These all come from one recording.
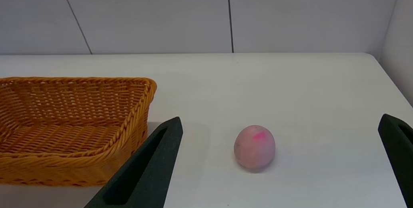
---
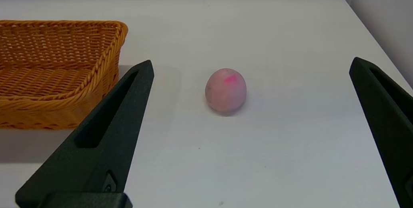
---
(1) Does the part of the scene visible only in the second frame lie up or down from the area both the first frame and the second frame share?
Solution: down
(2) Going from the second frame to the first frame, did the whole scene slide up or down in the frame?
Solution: down
